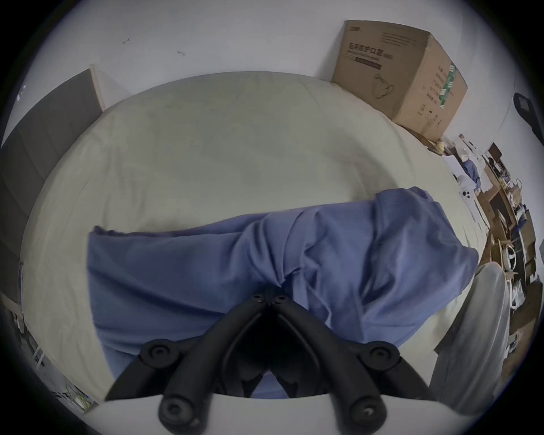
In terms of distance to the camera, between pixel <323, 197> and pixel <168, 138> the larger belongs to pixel <168, 138>.
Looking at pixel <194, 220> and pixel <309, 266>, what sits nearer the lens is pixel <309, 266>.
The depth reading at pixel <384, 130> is 35.4 cm.
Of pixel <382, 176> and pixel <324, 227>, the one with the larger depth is pixel <382, 176>.
